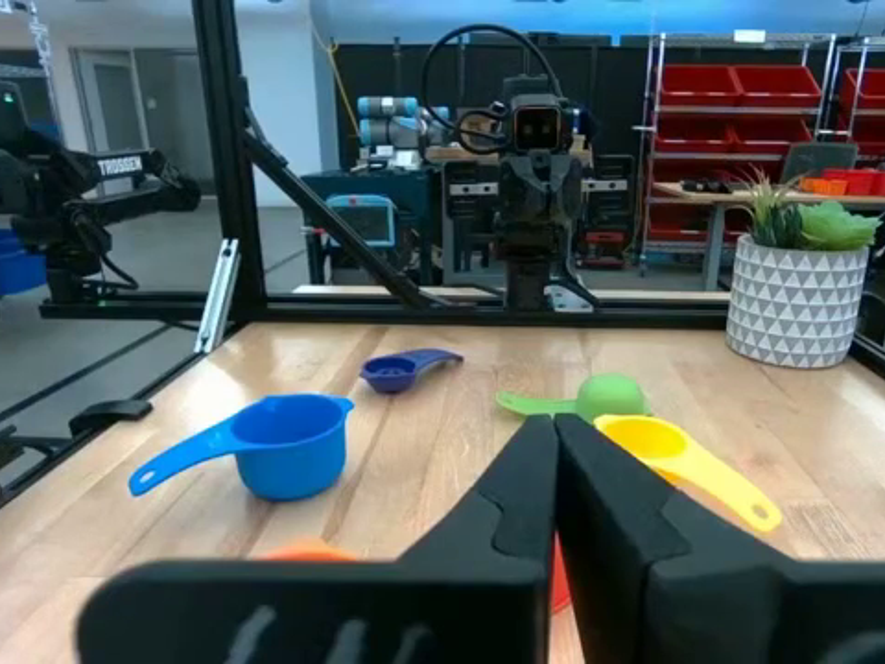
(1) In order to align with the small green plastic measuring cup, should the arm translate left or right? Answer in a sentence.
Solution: Relative to the end effector, the small green plastic measuring cup falls on the right.
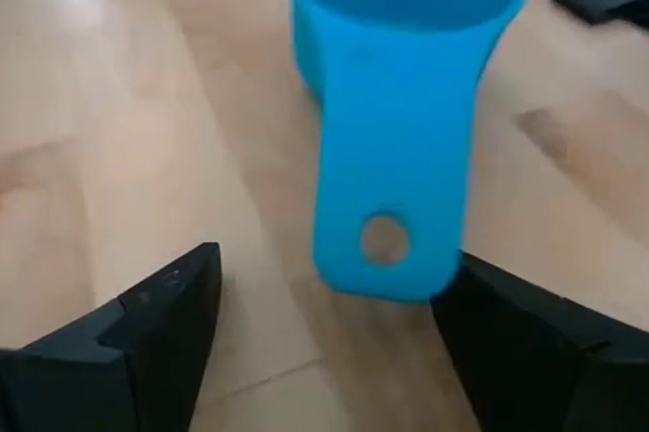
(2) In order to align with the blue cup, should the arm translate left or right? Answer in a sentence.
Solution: Relative to the end effector, the blue cup falls on the right.
